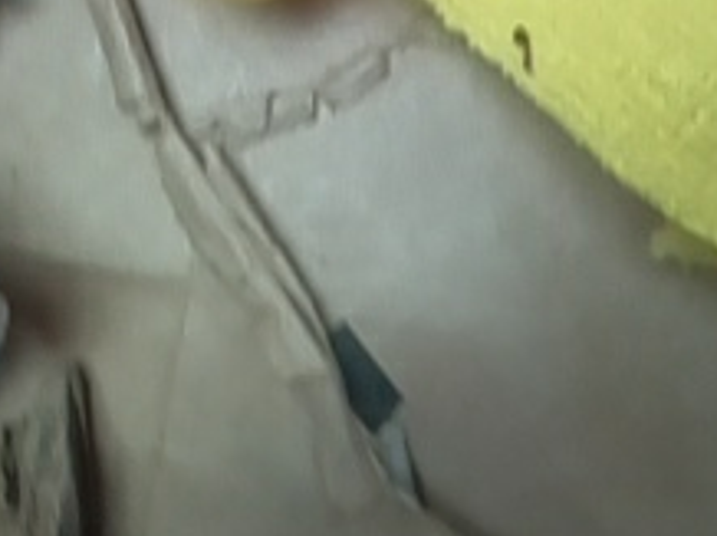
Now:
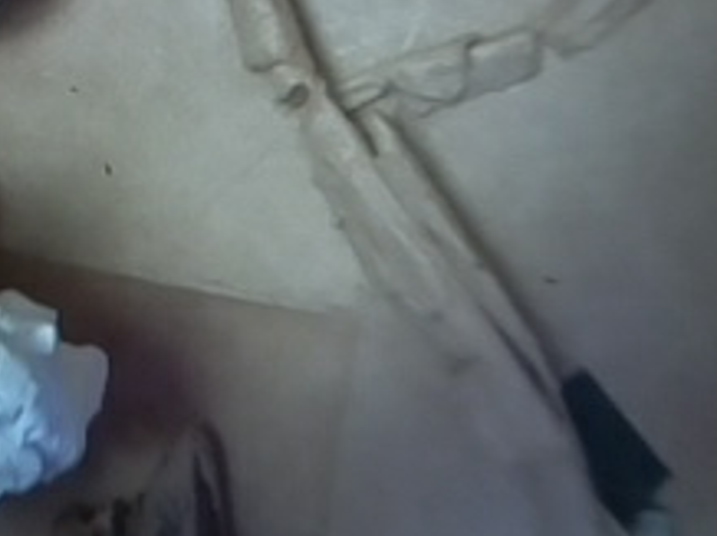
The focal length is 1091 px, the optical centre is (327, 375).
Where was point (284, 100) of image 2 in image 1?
[144, 129]
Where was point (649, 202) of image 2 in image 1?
[388, 207]
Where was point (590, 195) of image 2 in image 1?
[350, 202]
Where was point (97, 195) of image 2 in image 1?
[6, 191]
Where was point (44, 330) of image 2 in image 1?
out of view
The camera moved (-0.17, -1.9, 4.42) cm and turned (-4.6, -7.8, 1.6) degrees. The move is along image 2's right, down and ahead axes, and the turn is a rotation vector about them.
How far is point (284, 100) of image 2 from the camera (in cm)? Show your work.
Match in image 1: (144, 129)
Lens distortion: small
Corrected for the turn = (144, 129) rotated by (4.6, 7.8, -1.6) degrees = (284, 42)
Parallax in y = 42 - 100 = -58 px
Pixels from centre = 42 - 375 = -333 px
Depth = (focal length · move down - pixels from centre · move ahead) / parallax = (1091 · (-1.9) - (-333) · 4.42) / (-58) = (-2072.9 - (-1471.86)) / (-58) = -601.04 / (-58) = 10.4 cm
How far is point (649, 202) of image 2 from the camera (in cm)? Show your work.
Match in image 1: (388, 207)
Lens distortion: small
Corrected for the turn = (388, 207) rotated by (4.6, 7.8, -1.6) degrees = (535, 108)
Parallax in x = 535 - 649 = -114 px
Pixels from centre = 535 - 327 = 208 px
Depth = (focal length · move right - pixels from centre · move ahead) / parallax = (1091 · (-0.17) - 208 · 4.42) / (-114) = (-185.47 - 919.36) / (-114) = -1104.83 / (-114) = 9.7 cm
